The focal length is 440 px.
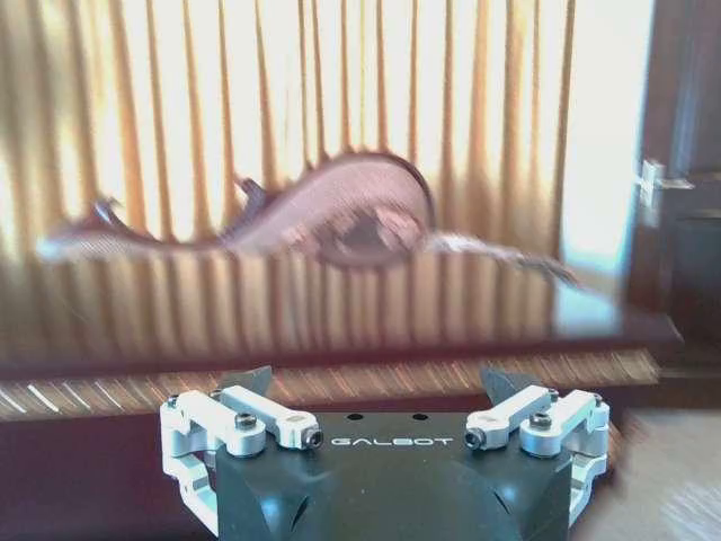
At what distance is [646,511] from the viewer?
123.7 cm

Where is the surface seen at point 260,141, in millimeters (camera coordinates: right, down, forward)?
(-496, -693, 2309)

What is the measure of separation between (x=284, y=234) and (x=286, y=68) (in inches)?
37.25

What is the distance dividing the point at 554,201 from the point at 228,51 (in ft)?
6.490

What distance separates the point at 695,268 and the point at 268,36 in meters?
2.172

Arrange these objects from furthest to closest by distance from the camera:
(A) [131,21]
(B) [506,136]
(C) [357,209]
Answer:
(B) [506,136], (A) [131,21], (C) [357,209]

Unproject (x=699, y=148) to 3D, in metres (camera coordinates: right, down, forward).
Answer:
(1.261, -0.459, 1.602)

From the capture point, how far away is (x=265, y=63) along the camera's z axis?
87.85 inches

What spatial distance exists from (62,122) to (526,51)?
2.460 m

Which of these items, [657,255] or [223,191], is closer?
[657,255]

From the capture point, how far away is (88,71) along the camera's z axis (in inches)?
85.62

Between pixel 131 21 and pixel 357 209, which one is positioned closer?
pixel 357 209

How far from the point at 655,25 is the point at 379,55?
3.950ft

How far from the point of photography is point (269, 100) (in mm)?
2267

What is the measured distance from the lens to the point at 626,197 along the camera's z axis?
5.718 feet

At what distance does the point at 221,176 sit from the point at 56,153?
829mm

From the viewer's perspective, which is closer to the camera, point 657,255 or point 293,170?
point 657,255

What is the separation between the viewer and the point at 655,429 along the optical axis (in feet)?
5.325

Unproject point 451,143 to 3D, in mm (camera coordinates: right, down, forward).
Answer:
(540, -730, 2477)

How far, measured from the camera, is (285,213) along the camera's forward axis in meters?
1.863

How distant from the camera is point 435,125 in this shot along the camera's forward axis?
2451 mm

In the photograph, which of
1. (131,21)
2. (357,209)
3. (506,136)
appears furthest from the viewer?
(506,136)

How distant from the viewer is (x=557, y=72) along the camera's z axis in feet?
7.791
